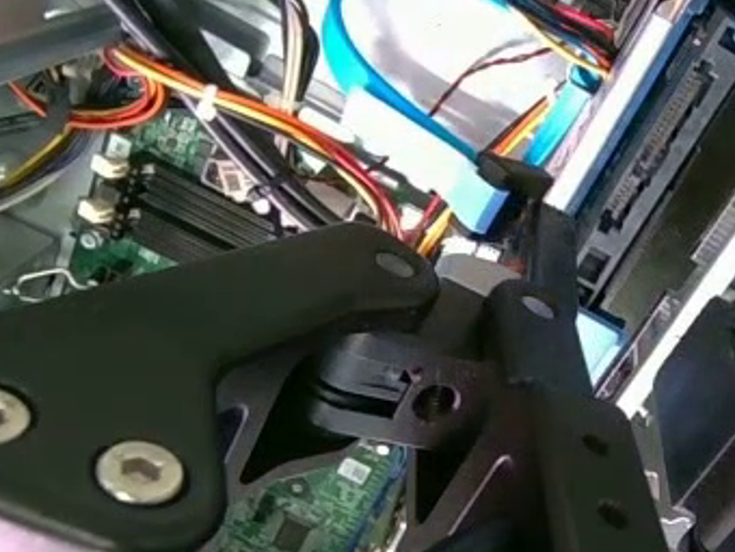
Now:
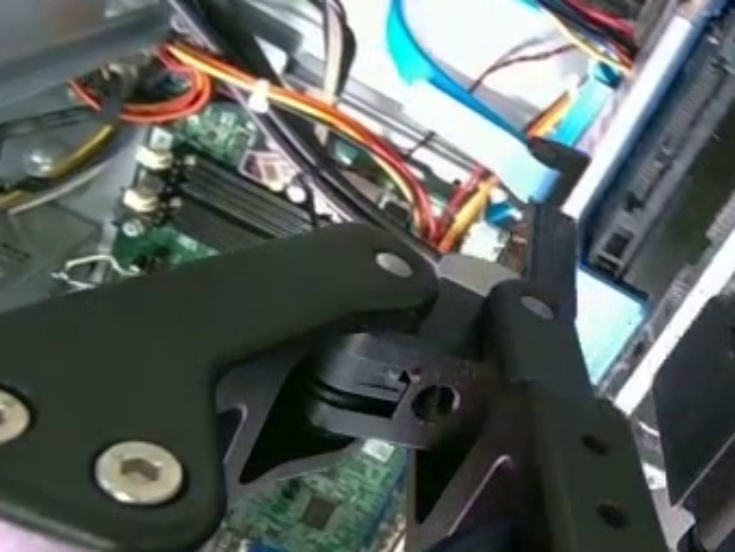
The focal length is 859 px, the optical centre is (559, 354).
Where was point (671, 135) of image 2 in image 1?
[649, 147]
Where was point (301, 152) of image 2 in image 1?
[258, 163]
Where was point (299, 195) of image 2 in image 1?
[263, 206]
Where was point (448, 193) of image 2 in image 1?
[422, 204]
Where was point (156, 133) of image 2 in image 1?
[114, 140]
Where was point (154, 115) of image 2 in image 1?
[107, 122]
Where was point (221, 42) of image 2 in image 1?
[165, 44]
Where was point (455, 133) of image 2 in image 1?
[403, 149]
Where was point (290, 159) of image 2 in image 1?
[247, 169]
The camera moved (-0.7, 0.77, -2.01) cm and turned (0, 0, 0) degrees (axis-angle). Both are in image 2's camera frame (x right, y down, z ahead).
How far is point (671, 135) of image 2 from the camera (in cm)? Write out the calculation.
In image 1: (649, 147)
Lens distortion: small
With the camera's turn undone = (649, 147) rotated by (0, 0, 0) degrees = (649, 147)
Shift in x = 649 − 671 = -22 px
Pixels from centre = 649 − 559 = 90 px
Depth = (focal length × move right − pixels from centre × move ahead) / shift = (859 × (-0.7) − 90 × (-2.01)) / (-22) = (-601.3 − (-180.9)) / (-22) = -420.4 / (-22) = 19.1 cm
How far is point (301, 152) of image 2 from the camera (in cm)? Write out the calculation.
In image 1: (258, 163)
Lens distortion: small
With the camera's turn undone = (258, 163) rotated by (0, 0, 0) degrees = (258, 163)
Shift in x = 258 − 301 = -43 px
Pixels from centre = 258 − 559 = -301 px
Depth = (focal length × move right − pixels from centre × move ahead) / shift = (859 × (-0.7) − (-301) × (-2.01)) / (-43) = (-601.3 − 605.01) / (-43) = -1206.31 / (-43) = 28.1 cm
